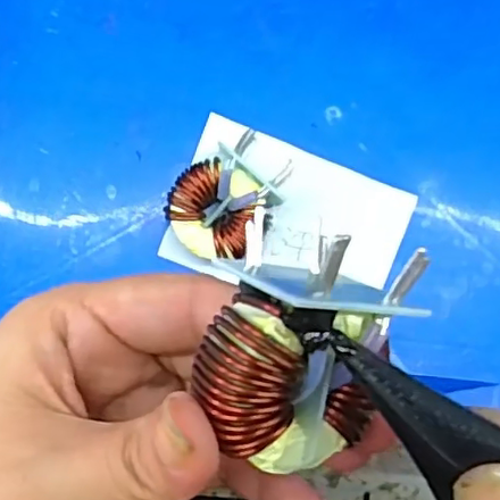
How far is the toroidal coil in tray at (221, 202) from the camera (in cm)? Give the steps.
Opposite edges: (256, 133), (189, 252)
Real size ≈ 5.5 cm
Apparent size = √((256 − 189)² + (252 − 133)²) = 137 px
Focal length ≈ 680 px
Depth = focal length × real size ÷ apparent size = 680 × 5.5 ÷ 137 = 27.3 cm
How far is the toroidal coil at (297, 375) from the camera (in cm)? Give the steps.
Opposite edges: (215, 316), (426, 316)
Real size ≈ 4.1 cm
Apparent size = 426 − 215 = 211 px
Depth = focal length × real size ÷ apparent size = 680 × 4.1 ÷ 211 = 13.2 cm
